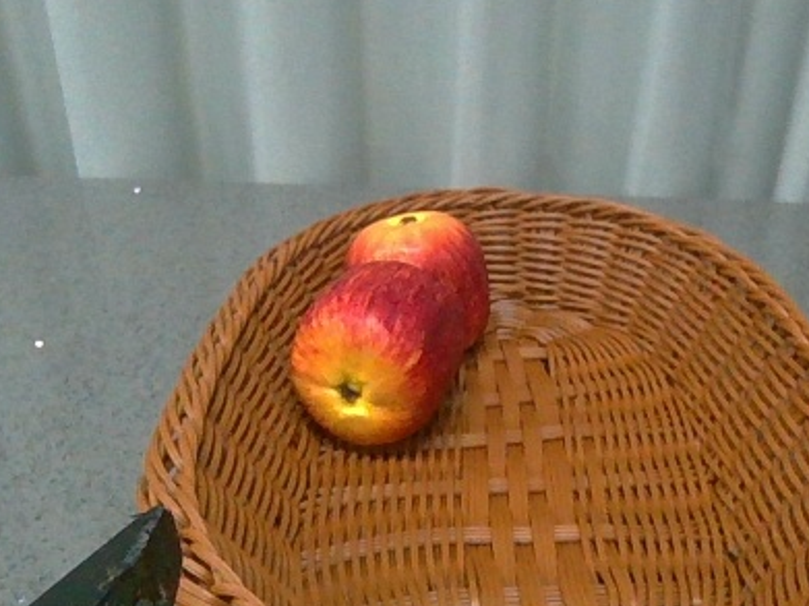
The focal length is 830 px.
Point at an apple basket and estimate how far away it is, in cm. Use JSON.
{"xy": [555, 602], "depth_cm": 27.0}
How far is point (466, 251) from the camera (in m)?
0.372
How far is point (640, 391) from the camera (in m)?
0.381
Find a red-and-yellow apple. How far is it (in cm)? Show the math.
Pixel: (431, 240)
Opposite edges: (374, 222), (489, 299)
Apparent size = √((489 - 374)² + (299 - 222)²) = 138 px
Physical size ≈ 6.3 cm
Depth = focal length × physical size / apparent size = 830 × 6.3 / 138 = 37.9 cm
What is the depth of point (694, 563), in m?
0.287
